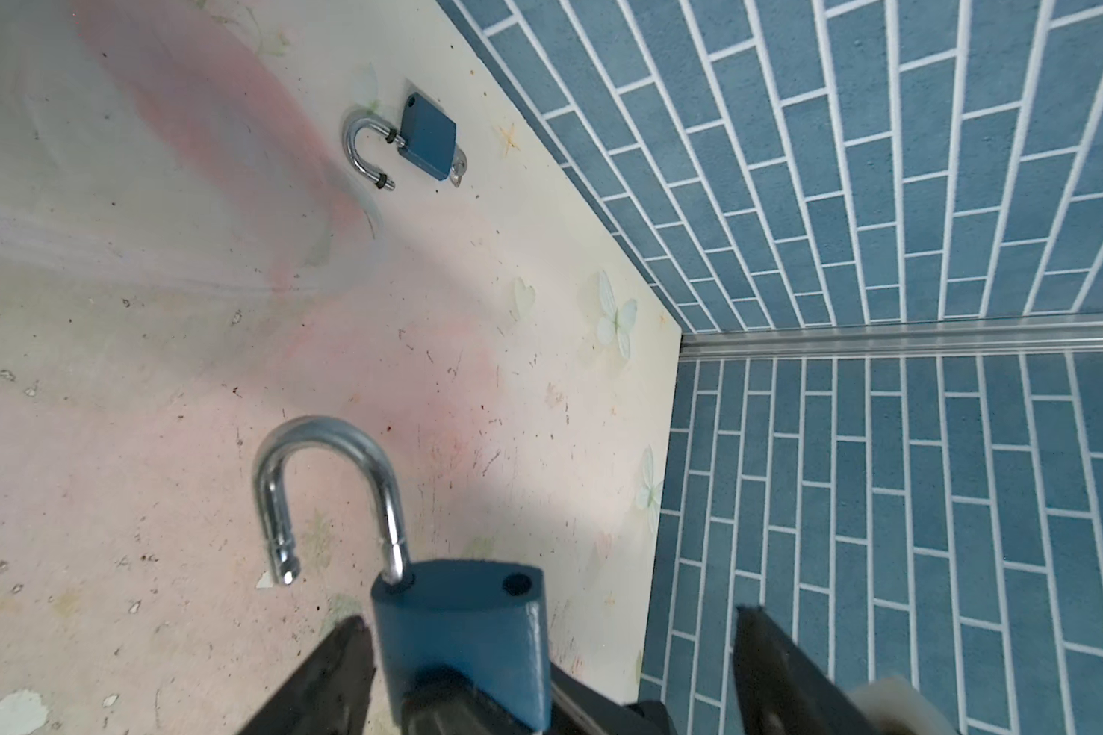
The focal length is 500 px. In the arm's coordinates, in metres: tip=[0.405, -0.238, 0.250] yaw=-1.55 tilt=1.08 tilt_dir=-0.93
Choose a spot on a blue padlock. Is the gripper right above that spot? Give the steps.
Blue padlock: at (461, 618)
Going straight down, the gripper lands at: (476, 614)
Error right in the picture ≈ -0.001 m
Error up in the picture ≈ -0.001 m
Picture right, in the arm's axes = (cos(yaw), sin(yaw)) = (cos(-1.55), sin(-1.55)) = (0.021, -1.000)
Picture up, in the arm's axes = (-sin(yaw), cos(yaw)) = (1.000, 0.021)
Move = error right × picture right + error up × picture up = -0.001 × (0.021, -1.000) + (-0.001) × (1.000, 0.021) = (-0.001, 0.001) m
Goal = tip + move = (0.405, -0.238) + (-0.001, 0.001) = (0.404, -0.237) m
Length of the move = √((-0.001)² + 0.001²) = 0.001 m
Lined up (within 0.02 m)? 0.001 < 0.02, so yes
